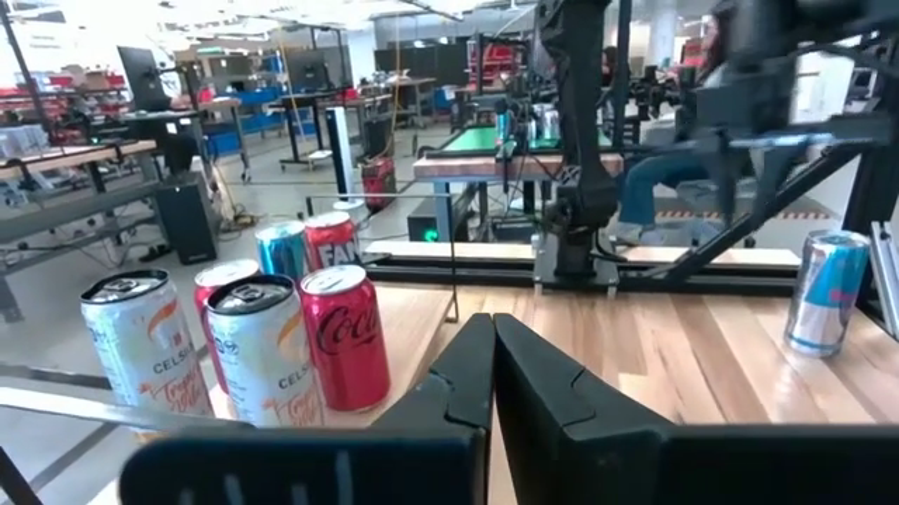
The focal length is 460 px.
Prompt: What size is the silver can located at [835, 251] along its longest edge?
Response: Roughly 140 millimetres.

